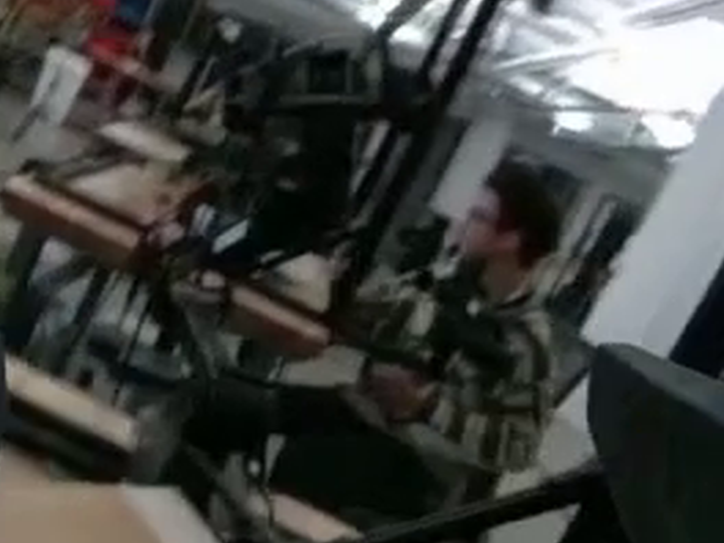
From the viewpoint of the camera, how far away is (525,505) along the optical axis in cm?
86.4

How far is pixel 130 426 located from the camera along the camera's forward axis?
3.116 feet

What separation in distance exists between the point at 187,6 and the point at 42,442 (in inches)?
190.12

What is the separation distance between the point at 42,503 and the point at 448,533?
464 mm

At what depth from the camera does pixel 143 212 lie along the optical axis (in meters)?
2.051

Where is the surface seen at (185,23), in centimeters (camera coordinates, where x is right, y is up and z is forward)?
(-108.7, 152.1, 528.4)

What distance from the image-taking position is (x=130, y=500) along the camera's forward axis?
0.558m

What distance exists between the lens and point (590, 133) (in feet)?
17.259

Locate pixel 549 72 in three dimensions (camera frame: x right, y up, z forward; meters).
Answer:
(1.068, 1.162, 5.326)

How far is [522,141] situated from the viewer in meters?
5.300

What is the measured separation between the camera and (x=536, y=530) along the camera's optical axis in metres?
0.981

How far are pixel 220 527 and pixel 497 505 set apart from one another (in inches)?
10.37

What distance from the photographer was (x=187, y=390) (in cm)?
87.1

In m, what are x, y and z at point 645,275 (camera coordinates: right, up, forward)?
(1.433, -0.014, 4.832)

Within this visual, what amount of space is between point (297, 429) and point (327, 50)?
15.21 inches

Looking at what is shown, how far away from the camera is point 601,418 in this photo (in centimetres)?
11.0
